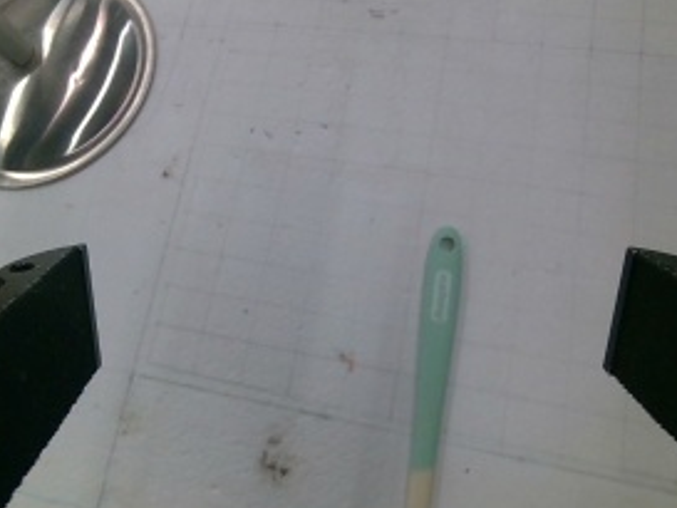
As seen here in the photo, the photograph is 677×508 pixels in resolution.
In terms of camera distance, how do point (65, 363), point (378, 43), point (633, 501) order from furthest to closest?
1. point (378, 43)
2. point (633, 501)
3. point (65, 363)

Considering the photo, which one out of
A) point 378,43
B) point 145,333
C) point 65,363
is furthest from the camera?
point 378,43

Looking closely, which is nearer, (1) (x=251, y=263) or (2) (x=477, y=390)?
(2) (x=477, y=390)

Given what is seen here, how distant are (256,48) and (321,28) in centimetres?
3.8

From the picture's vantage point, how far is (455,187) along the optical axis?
0.27m

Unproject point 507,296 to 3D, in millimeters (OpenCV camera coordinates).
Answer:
(76, 19, 253)

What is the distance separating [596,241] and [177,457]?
0.711 feet

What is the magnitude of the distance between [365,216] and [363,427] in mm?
99

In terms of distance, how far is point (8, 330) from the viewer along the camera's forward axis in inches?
2.70

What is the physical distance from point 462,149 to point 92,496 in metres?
0.24

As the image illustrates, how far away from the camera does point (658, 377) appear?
8.6cm

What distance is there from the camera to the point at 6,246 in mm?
281

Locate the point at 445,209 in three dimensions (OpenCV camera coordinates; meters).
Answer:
(0.051, -0.022, 0.265)

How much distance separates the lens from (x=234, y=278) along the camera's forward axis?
0.27 m

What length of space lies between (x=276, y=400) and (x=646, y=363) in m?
0.18

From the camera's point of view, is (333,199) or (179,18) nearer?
(333,199)

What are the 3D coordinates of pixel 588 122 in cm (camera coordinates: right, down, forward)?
(12.2, -6.5, 27.0)

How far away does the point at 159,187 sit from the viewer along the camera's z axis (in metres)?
0.28

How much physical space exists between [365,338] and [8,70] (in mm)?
256

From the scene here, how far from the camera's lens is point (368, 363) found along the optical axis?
25.0 centimetres

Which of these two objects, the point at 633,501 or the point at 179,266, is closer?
the point at 633,501

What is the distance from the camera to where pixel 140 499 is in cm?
24.3

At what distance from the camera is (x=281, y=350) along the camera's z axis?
254 mm
